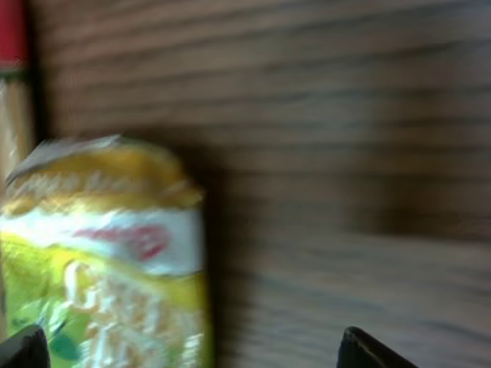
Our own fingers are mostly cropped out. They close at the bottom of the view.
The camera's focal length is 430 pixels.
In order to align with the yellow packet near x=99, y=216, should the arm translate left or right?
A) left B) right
A
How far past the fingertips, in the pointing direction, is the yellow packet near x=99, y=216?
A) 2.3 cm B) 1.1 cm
A
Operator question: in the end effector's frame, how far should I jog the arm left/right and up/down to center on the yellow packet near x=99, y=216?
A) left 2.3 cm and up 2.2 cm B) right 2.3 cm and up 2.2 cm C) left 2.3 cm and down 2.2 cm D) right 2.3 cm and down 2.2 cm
A
